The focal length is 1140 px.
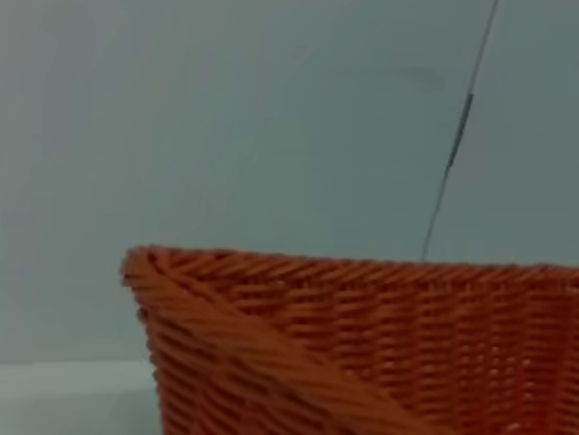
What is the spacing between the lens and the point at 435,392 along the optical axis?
1.847 ft

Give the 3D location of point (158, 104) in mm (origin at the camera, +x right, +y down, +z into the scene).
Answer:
(-65, -56, 573)

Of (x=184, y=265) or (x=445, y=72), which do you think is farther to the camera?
(x=445, y=72)

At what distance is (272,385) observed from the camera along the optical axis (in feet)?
1.223

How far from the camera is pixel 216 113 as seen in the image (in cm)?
59.4

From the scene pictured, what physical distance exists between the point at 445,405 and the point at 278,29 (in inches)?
8.29

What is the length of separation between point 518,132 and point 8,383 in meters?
0.348

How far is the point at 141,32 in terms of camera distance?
1.823 feet

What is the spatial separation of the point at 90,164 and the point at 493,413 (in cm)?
24.2

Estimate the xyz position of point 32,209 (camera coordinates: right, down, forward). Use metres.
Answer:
(-0.125, -0.004, 0.554)

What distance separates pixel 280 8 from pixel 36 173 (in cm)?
15.1

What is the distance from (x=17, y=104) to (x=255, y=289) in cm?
14.6

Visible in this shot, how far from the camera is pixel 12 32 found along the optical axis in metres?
0.520

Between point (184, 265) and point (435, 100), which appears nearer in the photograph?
point (184, 265)

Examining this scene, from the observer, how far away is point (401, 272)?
21.08 inches

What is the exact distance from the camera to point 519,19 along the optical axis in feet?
2.250

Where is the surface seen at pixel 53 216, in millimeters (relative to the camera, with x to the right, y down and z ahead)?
(-116, 0, 561)

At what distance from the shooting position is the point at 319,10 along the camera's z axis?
60.7cm

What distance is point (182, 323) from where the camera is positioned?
401 mm

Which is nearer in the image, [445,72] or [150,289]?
[150,289]

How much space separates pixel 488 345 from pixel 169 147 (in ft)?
0.624
